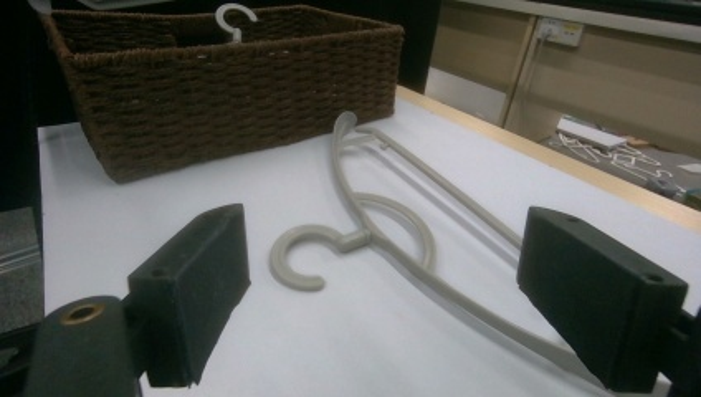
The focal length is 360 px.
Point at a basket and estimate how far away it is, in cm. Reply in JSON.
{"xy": [189, 98], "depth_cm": 35.9}
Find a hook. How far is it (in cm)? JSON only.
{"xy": [220, 19], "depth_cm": 55.7}
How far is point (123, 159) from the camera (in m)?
0.350
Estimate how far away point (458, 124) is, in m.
0.532
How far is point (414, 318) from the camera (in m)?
0.247
